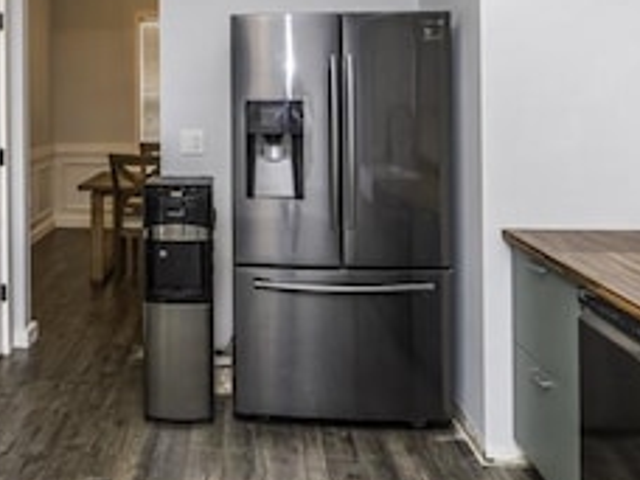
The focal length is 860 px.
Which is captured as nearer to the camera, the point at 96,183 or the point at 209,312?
the point at 209,312

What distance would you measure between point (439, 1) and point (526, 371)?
1670 millimetres

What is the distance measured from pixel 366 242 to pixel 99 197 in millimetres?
3189

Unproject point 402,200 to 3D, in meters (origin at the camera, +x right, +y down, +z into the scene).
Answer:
(0.32, -0.17, 3.59)

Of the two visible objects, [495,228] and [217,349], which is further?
[217,349]

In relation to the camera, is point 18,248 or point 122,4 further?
point 122,4

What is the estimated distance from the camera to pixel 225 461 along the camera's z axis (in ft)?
10.9

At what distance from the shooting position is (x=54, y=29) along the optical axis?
27.1 feet

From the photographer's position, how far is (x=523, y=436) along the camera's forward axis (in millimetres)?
3327

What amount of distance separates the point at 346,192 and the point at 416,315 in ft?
1.91

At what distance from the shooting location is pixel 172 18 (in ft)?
13.9

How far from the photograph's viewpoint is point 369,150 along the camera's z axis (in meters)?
3.54

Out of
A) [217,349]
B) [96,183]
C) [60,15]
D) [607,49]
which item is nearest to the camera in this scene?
[607,49]

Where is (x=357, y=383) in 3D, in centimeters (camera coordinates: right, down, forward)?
(13, 58, 368)

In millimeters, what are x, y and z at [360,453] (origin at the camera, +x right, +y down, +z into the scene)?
(134, 815, 3484)

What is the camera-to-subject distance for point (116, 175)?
6.23 meters

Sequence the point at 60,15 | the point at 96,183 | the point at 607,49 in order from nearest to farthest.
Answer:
the point at 607,49
the point at 96,183
the point at 60,15

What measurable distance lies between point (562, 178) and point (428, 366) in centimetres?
94

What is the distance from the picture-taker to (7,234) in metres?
4.35

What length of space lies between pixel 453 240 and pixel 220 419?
1.25m

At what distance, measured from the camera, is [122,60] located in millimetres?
8359

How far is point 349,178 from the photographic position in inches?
140

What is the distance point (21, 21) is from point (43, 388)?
1.98 metres
